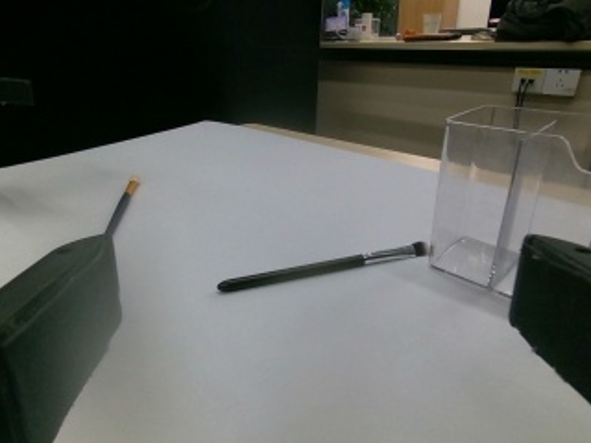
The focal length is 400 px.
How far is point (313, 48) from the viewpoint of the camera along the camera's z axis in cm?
143.9

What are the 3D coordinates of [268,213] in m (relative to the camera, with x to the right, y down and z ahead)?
(-0.025, -0.008, 0.363)

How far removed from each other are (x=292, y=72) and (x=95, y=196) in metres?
1.127

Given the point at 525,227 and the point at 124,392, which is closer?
the point at 124,392

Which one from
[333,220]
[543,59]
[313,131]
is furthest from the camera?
[313,131]

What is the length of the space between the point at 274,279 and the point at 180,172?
0.848 feet

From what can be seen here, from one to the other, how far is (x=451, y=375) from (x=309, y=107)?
139.4cm

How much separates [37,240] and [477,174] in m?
0.337

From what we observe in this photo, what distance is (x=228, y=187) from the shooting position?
42.6cm

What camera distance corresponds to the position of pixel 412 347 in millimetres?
209

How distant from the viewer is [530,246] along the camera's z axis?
78 millimetres

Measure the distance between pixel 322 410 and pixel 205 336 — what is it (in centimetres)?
7.8

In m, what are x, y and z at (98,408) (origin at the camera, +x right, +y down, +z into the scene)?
(-0.090, 0.086, 0.178)

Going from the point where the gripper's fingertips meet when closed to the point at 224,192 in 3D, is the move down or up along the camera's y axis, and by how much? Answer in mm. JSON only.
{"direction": "up", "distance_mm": 36}

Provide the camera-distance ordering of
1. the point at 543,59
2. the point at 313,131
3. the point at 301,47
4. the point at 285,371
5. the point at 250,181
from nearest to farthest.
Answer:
the point at 285,371, the point at 250,181, the point at 543,59, the point at 301,47, the point at 313,131

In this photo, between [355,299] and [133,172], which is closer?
[355,299]

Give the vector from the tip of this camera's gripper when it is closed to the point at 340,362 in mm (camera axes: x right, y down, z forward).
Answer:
(19, 64, 89)

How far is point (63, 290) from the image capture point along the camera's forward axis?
64 mm

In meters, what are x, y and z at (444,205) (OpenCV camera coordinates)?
(0.093, -0.010, 0.256)

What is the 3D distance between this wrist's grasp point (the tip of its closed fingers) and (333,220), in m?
0.236

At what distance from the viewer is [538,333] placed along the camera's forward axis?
7.6 centimetres

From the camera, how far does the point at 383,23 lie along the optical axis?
220.2 cm

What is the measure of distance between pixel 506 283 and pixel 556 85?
130.2 cm

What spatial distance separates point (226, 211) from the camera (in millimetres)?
371

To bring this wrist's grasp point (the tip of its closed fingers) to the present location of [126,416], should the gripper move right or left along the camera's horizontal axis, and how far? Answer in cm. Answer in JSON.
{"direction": "left", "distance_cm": 7.9}

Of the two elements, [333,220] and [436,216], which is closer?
[436,216]

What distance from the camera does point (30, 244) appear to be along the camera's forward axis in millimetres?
320
